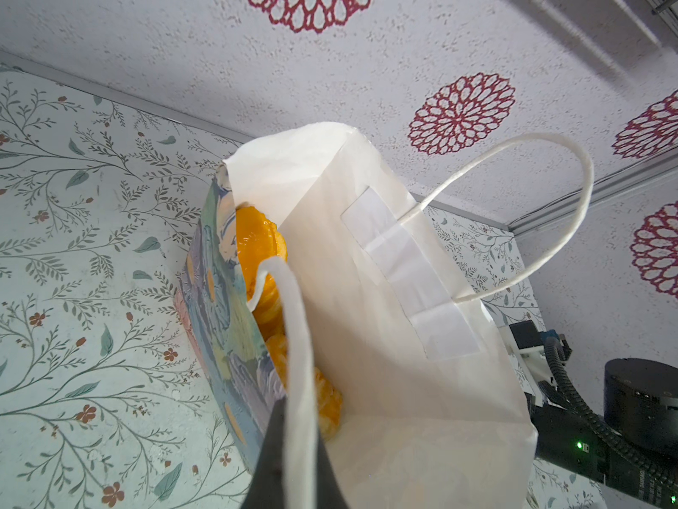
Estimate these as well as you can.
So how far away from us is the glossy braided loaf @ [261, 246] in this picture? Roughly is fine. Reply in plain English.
Somewhere near 0.22 m.
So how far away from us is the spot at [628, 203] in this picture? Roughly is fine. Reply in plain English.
Somewhere near 0.77 m.
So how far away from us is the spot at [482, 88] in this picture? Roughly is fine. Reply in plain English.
Somewhere near 0.52 m.
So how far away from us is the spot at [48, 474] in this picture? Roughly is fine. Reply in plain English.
Somewhere near 0.22 m.
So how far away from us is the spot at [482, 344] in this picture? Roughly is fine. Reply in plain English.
Somewhere near 0.20 m.
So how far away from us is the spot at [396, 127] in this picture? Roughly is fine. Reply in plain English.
Somewhere near 0.56 m.
